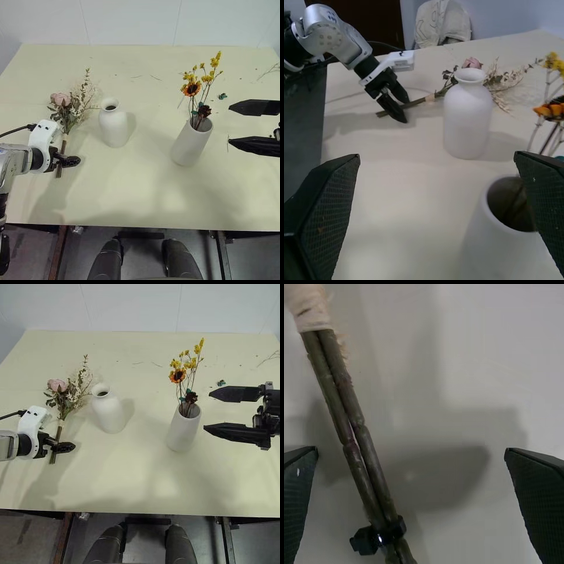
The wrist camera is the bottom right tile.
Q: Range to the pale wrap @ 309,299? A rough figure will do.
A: 8 centimetres, roughly.
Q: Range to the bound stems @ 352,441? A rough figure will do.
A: 9 centimetres, roughly.
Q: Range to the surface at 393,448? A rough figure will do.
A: 11 centimetres, roughly.
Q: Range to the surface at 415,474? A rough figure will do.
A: 11 centimetres, roughly.
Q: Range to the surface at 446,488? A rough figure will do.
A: 11 centimetres, roughly.
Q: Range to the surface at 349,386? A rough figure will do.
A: 9 centimetres, roughly.
